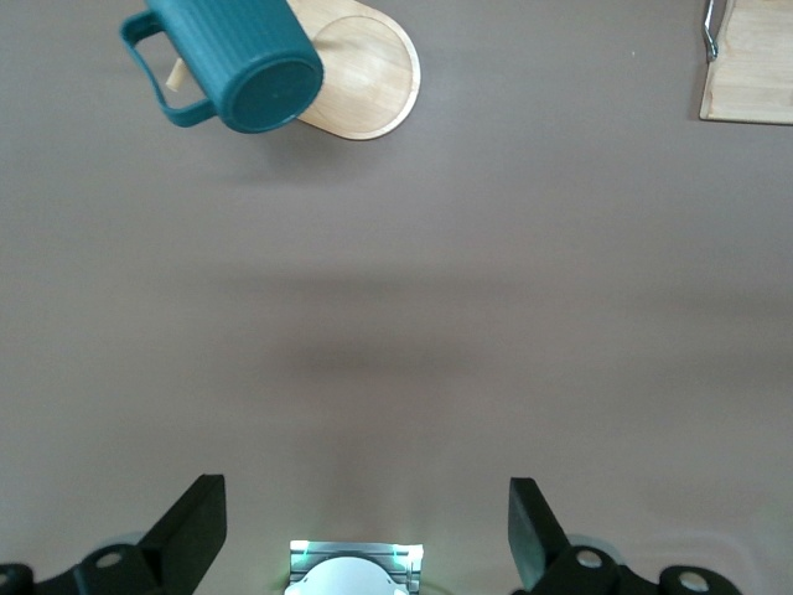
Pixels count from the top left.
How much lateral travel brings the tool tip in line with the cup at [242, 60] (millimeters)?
For the cup at [242, 60]: 80 mm to the left.
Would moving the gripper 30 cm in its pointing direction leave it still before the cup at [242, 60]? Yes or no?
no
